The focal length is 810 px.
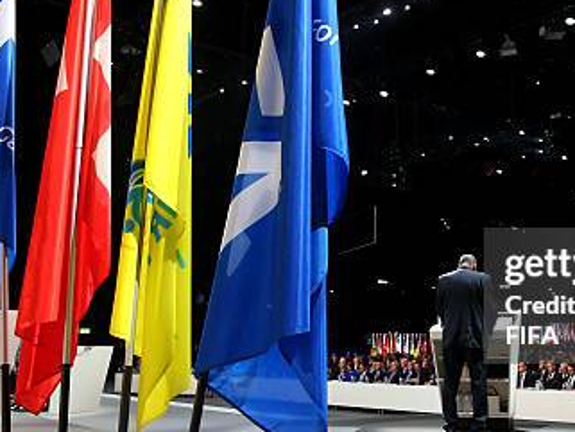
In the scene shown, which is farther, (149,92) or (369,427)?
(369,427)

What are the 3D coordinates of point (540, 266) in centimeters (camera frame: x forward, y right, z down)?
(1064, 340, 69)

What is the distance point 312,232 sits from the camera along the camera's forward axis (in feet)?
9.63

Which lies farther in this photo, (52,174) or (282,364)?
(52,174)

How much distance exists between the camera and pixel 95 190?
3473mm

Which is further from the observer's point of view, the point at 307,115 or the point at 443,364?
the point at 443,364

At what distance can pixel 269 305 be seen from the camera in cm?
270

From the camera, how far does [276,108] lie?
9.51 feet

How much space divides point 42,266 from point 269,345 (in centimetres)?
125

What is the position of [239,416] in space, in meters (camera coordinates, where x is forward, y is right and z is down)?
(8.21, -0.46, 1.97)

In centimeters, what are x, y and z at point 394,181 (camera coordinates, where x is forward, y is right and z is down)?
(1336, 179, -57)

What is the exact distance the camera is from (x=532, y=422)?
292 inches

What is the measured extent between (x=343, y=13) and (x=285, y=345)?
23.4 ft

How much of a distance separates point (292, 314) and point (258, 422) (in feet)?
1.33

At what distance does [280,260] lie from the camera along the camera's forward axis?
2712 mm

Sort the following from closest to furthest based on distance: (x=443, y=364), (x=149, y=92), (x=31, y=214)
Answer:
(x=149, y=92) → (x=443, y=364) → (x=31, y=214)

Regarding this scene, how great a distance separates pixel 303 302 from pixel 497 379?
4639 millimetres

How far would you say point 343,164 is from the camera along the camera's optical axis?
2921 millimetres

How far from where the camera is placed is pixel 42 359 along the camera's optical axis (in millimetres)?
3569

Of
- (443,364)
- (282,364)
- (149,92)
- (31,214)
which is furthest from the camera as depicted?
(31,214)

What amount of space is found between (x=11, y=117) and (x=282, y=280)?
1.69m

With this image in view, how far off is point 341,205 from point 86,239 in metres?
1.16

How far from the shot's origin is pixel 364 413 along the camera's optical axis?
945 cm
